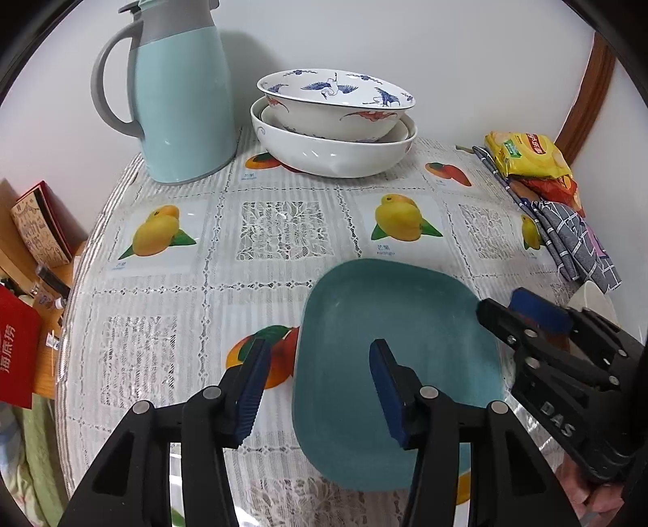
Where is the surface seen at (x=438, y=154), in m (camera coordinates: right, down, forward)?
(0.201, -0.215, 0.345)

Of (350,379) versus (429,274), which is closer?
(350,379)

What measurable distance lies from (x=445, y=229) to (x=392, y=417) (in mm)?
229

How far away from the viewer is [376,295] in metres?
0.167

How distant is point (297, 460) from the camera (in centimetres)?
13.0

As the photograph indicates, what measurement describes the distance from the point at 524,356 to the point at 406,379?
72 millimetres

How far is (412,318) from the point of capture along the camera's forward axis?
0.164m

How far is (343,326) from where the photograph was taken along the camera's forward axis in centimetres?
15.6

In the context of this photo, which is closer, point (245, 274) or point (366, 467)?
point (366, 467)

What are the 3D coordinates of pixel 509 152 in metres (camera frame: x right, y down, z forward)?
(0.334, -0.228, 0.297)

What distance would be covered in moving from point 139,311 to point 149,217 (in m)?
0.111

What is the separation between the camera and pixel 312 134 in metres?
0.217

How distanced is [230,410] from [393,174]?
0.305 metres

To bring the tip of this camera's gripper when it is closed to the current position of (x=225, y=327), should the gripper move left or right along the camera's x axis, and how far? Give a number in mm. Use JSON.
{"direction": "left", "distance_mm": 68}

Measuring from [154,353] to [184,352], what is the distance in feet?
0.090

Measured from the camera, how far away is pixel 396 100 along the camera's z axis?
0.240 meters

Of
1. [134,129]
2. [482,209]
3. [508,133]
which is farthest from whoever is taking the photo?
[508,133]

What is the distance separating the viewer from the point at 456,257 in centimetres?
22.6

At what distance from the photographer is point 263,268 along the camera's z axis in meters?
0.197

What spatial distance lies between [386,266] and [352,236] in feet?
0.218

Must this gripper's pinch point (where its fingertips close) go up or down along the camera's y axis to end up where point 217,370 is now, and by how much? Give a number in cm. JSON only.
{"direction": "down", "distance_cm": 2.6}

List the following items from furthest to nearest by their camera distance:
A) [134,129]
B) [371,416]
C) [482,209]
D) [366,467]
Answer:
[482,209] > [134,129] > [371,416] > [366,467]

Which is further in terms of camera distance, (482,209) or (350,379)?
(482,209)

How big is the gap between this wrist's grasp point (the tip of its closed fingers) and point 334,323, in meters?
0.027

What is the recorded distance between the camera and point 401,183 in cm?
27.5

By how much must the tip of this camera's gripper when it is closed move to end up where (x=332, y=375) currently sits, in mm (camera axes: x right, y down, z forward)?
(7, 19, 7)

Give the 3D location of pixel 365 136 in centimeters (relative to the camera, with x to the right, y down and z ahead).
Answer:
(4.5, -14.4, 21.4)
